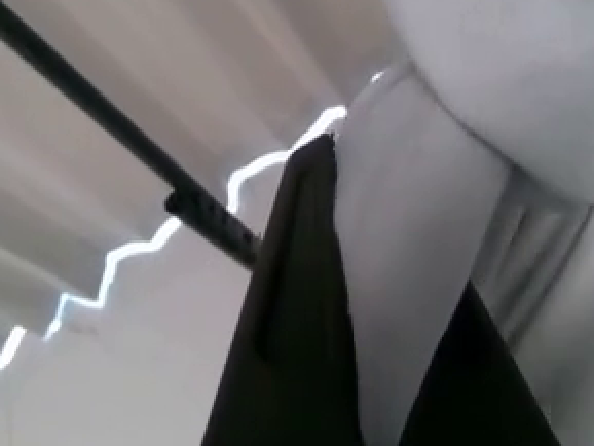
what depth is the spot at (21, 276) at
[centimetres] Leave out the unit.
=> 156
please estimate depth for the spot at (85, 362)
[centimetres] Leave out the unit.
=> 160
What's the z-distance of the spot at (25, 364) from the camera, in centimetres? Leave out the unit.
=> 169
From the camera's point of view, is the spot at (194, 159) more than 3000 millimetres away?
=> no
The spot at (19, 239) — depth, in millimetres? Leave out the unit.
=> 1484
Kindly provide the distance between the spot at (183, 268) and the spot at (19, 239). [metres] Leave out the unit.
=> 0.37
